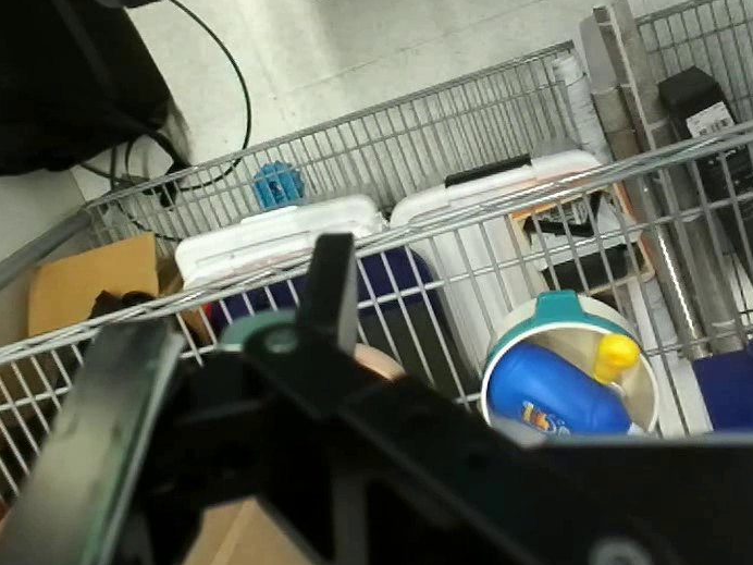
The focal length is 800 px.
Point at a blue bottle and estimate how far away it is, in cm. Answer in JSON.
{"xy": [543, 394], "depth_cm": 55.9}
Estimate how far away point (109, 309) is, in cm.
106.7
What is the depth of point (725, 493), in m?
0.09
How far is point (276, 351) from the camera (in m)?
0.11
